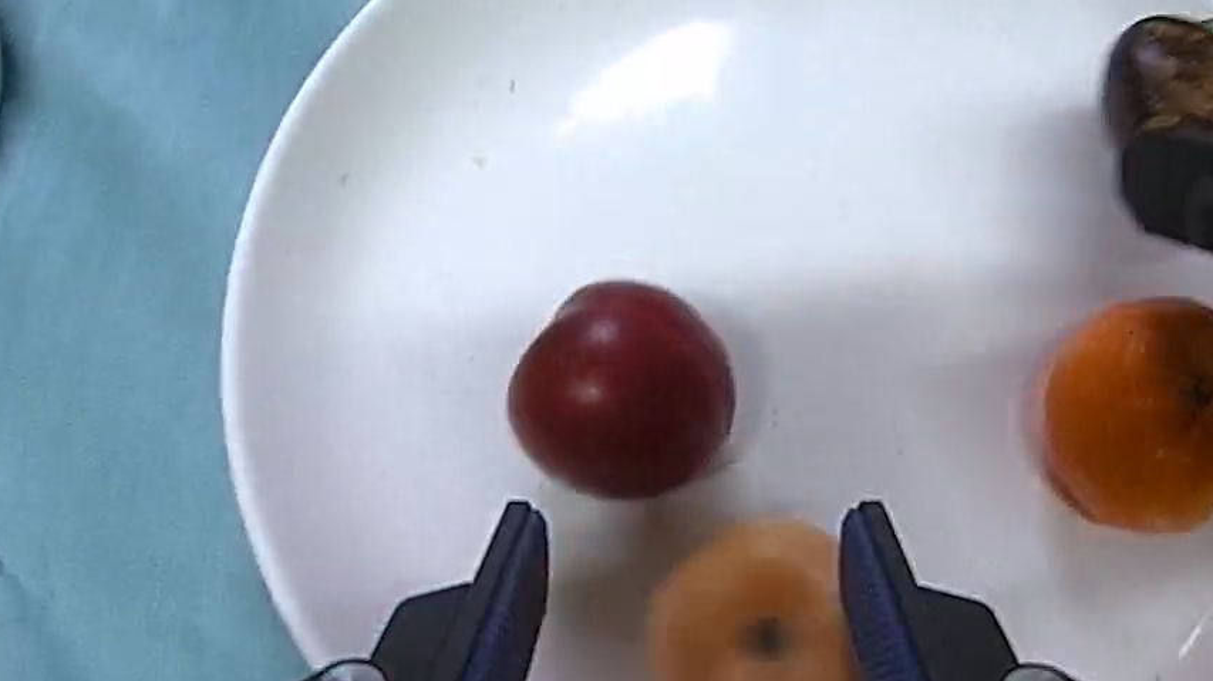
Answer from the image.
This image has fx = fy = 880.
In the real world, how wide is the dark red plum?

Approximately 0.038 m.

Of the bright orange mandarin and the light-blue heart-printed counter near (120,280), which sits deeper in the scene?

The light-blue heart-printed counter.

Along the viewing direction, how far away is the dark red plum?

Approximately 0.143 m.

Between the blurred round tan-orange fruit and the wide white ceramic plate, which is at greater depth?

The wide white ceramic plate.

